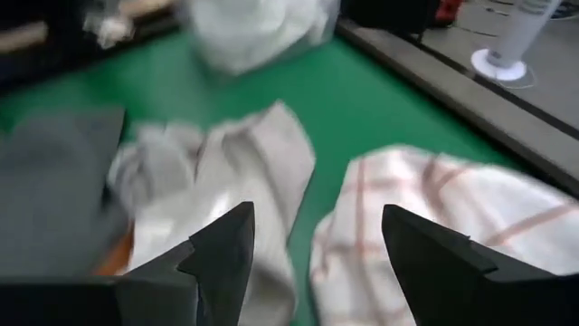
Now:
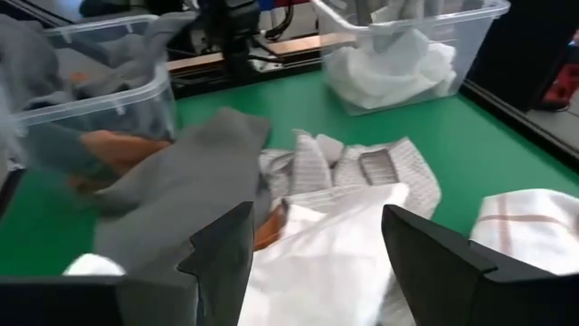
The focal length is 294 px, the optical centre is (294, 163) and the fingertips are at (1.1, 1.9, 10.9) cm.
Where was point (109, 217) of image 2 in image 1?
out of view
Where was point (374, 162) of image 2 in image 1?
[239, 141]
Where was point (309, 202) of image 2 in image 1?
[165, 209]
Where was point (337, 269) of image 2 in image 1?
out of view
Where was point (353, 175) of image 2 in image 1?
[217, 162]
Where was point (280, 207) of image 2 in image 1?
[136, 221]
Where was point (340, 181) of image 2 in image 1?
[203, 173]
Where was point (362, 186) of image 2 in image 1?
[226, 175]
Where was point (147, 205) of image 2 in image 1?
out of view
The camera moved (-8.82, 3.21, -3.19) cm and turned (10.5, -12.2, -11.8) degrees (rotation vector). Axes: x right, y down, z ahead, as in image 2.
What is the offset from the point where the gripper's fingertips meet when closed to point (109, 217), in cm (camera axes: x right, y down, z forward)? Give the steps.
Match in image 1: out of view, so can't triangulate
Depth ≈ 28.0 cm
Right of the camera ≈ -17.8 cm
Down from the camera ≈ 5.2 cm
From the fingertips = (right, down, depth) − fingertips = (-17.8, 5.2, 28.0) − (1.1, 1.9, 10.9) = (-18.9, 3.3, 17.1) cm
Between the fingers? no
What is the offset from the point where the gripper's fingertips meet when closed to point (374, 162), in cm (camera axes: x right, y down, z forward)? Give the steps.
Match in image 1: (239, 141)
Lens distortion: small
With the camera's turn undone = (239, 141) rotated by (-10.5, 12.2, 11.8) degrees = (302, 191)
Shift in x = 302 − 374 = -72 px
Pixels from centre = 302 − 294 = 8 px
Depth = (focal length × move right − pixels from centre × move ahead) ÷ shift = (294 × (-8.82) − 8 × (-3.19)) ÷ (-72) = (-2593.08 − (-25.52)) ÷ (-72) = -2567.56 ÷ (-72) = 35.7 cm
Right of the camera = (x − centre x) × depth ÷ focal length = (374 − 294) × 35.7 ÷ 294 = 9.7 cm
Down from the camera = (y − centre y) × depth ÷ focal length = (162 − 163) × 35.7 ÷ 294 = -0.1 cm
From the fingertips = (right, down, depth) − fingertips = (9.7, -0.1, 35.7) − (1.1, 1.9, 10.9) = (8.6, -2.0, 24.8) cm
Between the fingers? no
